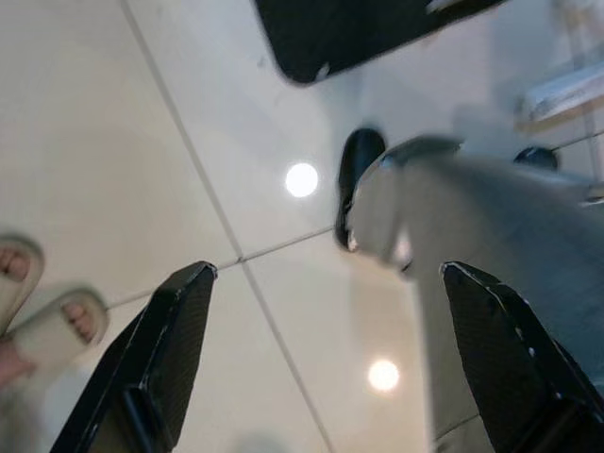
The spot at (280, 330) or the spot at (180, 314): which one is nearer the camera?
The spot at (180, 314)
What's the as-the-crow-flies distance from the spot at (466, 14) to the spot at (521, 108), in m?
0.162 m
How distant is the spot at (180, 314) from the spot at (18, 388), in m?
0.945 m
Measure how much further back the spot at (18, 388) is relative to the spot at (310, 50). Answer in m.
0.215 m
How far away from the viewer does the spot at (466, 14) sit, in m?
0.552 m
